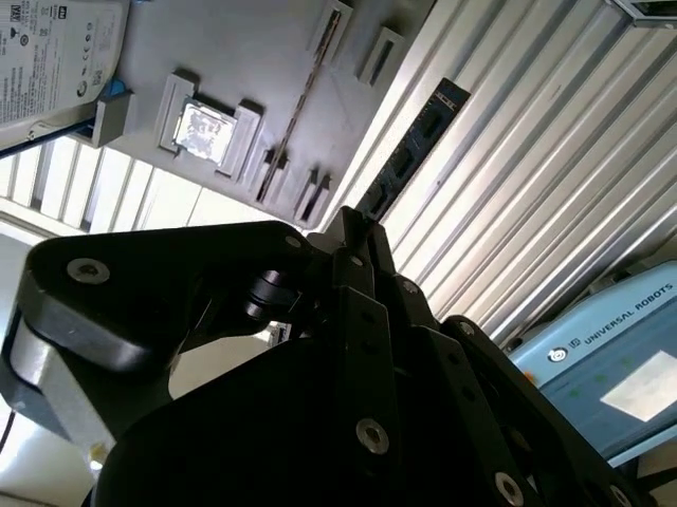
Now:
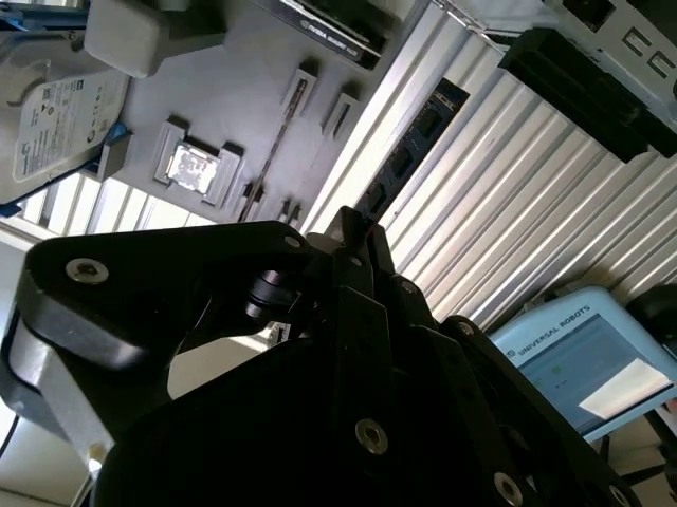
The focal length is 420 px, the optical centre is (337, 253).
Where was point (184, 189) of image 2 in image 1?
[195, 158]
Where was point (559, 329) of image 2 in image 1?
[634, 312]
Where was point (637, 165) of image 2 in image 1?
out of view
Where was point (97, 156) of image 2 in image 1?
[92, 118]
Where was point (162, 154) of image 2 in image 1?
[168, 116]
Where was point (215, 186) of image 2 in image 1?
[231, 153]
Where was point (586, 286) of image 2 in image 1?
[666, 261]
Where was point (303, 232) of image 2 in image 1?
[332, 207]
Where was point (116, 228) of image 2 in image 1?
[119, 208]
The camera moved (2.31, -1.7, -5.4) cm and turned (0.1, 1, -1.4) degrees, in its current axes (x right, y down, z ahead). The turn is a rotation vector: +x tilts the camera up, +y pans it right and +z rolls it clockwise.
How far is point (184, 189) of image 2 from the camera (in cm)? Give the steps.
Same point in image 1: (195, 158)
Lens distortion: small
With the camera's turn undone = (195, 158) rotated by (-0.1, -1, 1.4) degrees = (189, 155)
Parallax in y = 155 - 189 = -34 px
Pixels from centre = 155 - 253 = -98 px
Depth = (focal length * move down - pixels from centre * move ahead) / parallax = (420 * (-1.7) - (-98) * (-5.4)) / (-34) = (-714 - 529.2) / (-34) = -1243.2 / (-34) = 36.6 cm
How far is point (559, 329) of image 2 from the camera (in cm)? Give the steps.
Same point in image 1: (634, 312)
Lens distortion: small
With the camera's turn undone = (634, 312) rotated by (-0.1, -1, 1.4) degrees = (622, 319)
Parallax in x = 622 - 559 = 63 px
Pixels from centre = 622 - 337 = 285 px
Depth = (focal length * move right - pixels from centre * move ahead) / parallax = (420 * 2.31 - 285 * (-5.4)) / 63 = (970.2 - (-1539)) / 63 = 2509.2 / 63 = 39.8 cm
